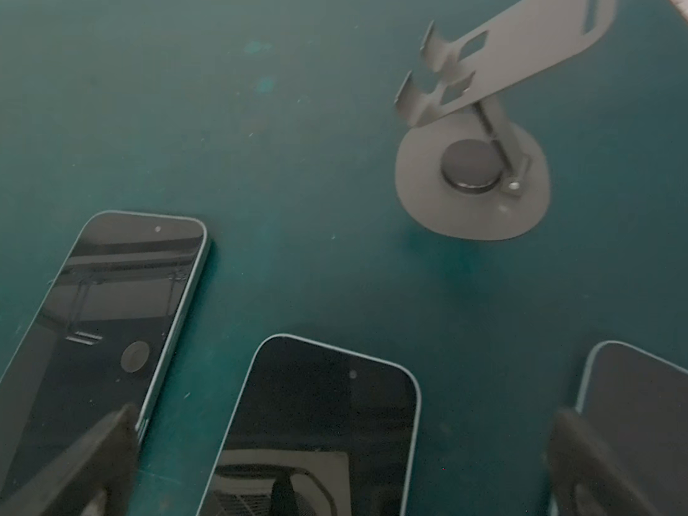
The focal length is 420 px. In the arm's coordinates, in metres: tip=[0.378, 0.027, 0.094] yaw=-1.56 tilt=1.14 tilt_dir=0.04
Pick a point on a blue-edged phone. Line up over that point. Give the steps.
Blue-edged phone: pixel (318, 454)
Where the gripper would land: (353, 483)
Error right in the image ≈ -0.013 m
Error up in the image ≈ 0.009 m
Image right, in the arm's axes = (cos(yaw), sin(yaw)) = (cos(-1.56), sin(-1.56)) = (0.011, -1.000)
Image up, in the arm's axes = (-sin(yaw), cos(yaw)) = (1.000, 0.011)
Move = error right * image right + error up * image up = -0.013 * (0.011, -1.000) + 0.009 * (1.000, 0.011) = (0.009, 0.013) m
Target = tip + move = (0.378, 0.027) + (0.009, 0.013) = (0.387, 0.040) m
Length of the move = sqrt(0.009^2 + 0.013^2) = 0.016 m
Already lined up (within 0.02 m)? 0.016 < 0.02, so yes
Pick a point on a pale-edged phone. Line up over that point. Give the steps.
Pale-edged phone: pixel (105, 327)
Where the gripper would land: (353, 483)
Error right in the image ≈ -0.117 m
Error up in the image ≈ 0.060 m
Image right, in the arm's axes = (cos(yaw), sin(yaw)) = (cos(-1.56), sin(-1.56)) = (0.011, -1.000)
Image up, in the arm's axes = (-sin(yaw), cos(yaw)) = (1.000, 0.011)
Move = error right * image right + error up * image up = -0.117 * (0.011, -1.000) + 0.060 * (1.000, 0.011) = (0.059, 0.118) m
Target = tip + move = (0.378, 0.027) + (0.059, 0.118) = (0.437, 0.145) m
Length of the move = sqrt(0.059^2 + 0.118^2) = 0.132 m
Already lined up (within 0.02 m)? 0.132 >= 0.02, so no
